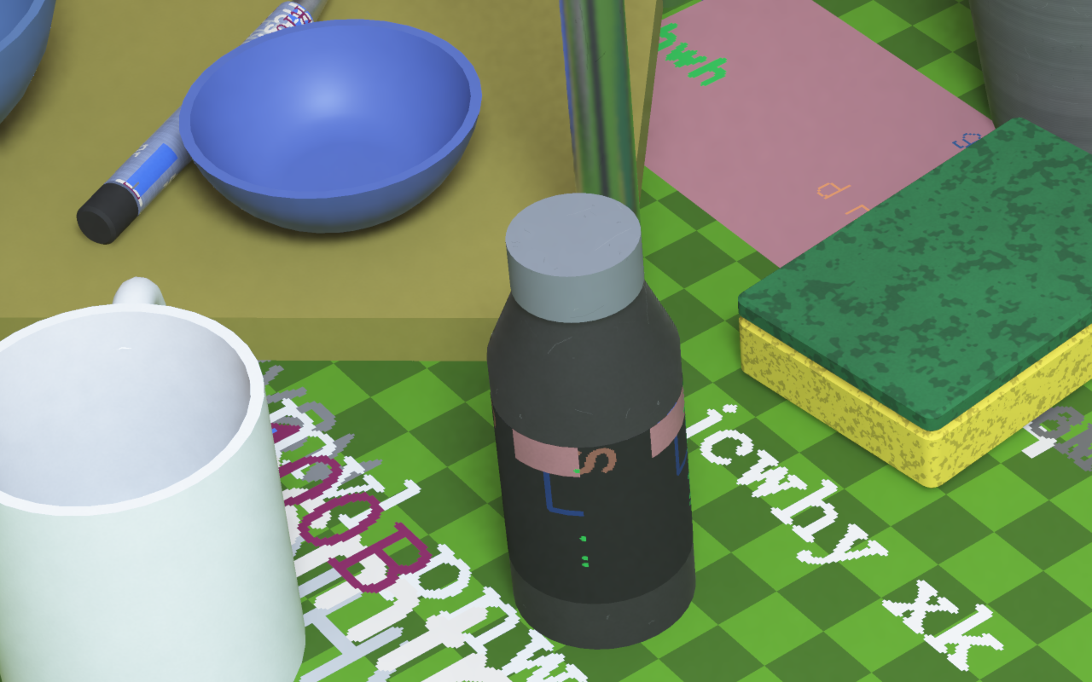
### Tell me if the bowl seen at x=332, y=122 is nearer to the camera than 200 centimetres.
Yes

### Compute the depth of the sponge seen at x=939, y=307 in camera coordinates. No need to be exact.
86 centimetres

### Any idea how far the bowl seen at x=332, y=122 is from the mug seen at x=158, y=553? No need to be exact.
22 centimetres

